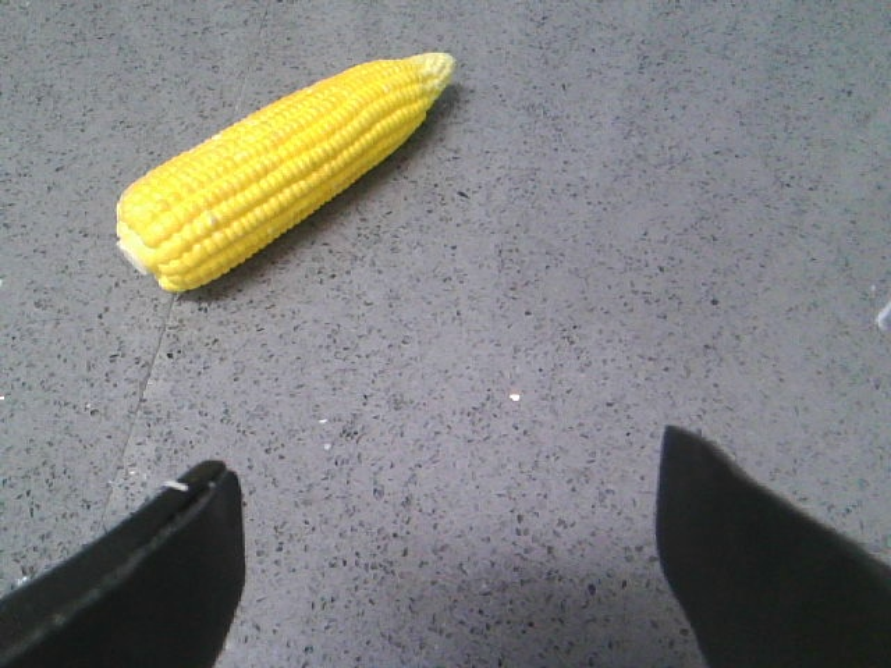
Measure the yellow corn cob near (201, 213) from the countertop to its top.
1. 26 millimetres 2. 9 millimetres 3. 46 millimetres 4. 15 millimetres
3.
